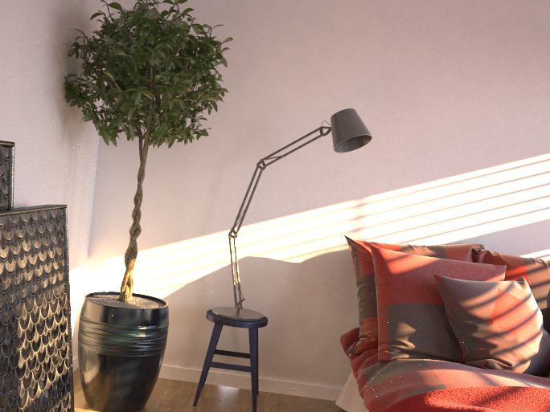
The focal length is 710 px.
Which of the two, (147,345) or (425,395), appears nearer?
(425,395)

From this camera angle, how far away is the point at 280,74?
13.2 feet

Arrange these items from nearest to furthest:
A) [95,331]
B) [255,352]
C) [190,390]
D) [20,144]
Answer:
[20,144] < [95,331] < [255,352] < [190,390]

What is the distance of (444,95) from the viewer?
4.02 meters

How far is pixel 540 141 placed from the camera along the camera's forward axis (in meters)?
4.02

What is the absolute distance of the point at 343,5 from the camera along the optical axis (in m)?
4.01

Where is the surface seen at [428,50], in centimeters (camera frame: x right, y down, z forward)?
(85, -85, 401)

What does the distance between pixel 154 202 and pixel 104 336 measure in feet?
3.23

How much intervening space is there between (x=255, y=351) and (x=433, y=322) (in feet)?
3.11

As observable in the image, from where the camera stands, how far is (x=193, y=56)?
3.39 m

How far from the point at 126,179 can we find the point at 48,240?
1306mm

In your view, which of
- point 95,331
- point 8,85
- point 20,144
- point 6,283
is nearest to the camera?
point 6,283

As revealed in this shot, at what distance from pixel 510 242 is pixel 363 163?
95cm

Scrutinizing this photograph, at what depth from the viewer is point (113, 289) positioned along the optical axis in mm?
4083

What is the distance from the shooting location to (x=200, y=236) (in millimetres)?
4064

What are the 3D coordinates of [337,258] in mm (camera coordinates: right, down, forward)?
(356, 300, 4059)

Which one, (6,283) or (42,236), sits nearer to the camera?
(6,283)

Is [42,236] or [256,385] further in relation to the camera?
[256,385]

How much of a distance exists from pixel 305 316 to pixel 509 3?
80.7 inches

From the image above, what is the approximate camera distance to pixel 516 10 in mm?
3998

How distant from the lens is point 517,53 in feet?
13.2

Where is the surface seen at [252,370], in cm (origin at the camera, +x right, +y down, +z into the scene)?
(-12, 86, 367)

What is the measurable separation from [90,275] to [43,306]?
4.58 feet
